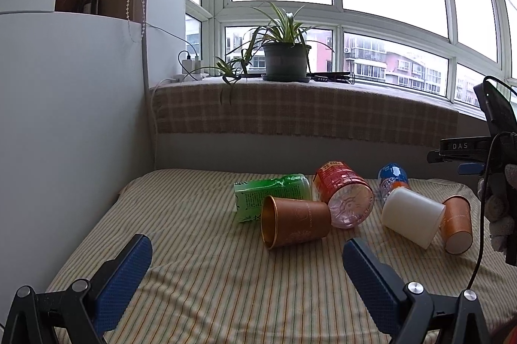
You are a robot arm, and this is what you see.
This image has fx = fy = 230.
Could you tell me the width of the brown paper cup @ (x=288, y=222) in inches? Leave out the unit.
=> 2.2
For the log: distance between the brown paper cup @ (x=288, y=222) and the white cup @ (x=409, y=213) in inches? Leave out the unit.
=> 7.3
